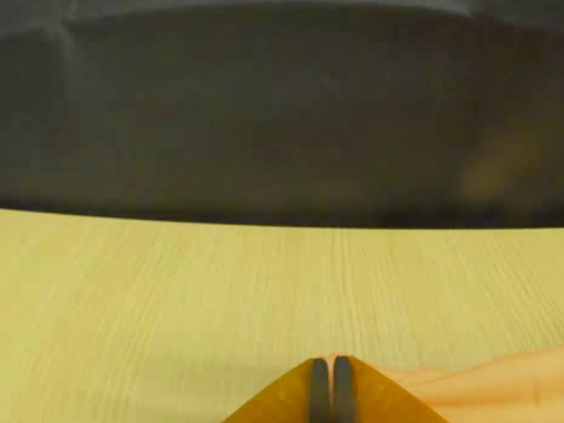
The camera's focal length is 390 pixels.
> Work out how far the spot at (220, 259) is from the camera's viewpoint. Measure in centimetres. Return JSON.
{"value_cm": 27.7}
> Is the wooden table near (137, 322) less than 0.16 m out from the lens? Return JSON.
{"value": false}
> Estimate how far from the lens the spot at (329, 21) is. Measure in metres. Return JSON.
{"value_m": 0.236}
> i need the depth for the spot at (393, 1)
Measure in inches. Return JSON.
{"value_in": 8.8}
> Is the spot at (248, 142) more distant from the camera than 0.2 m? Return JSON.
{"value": true}
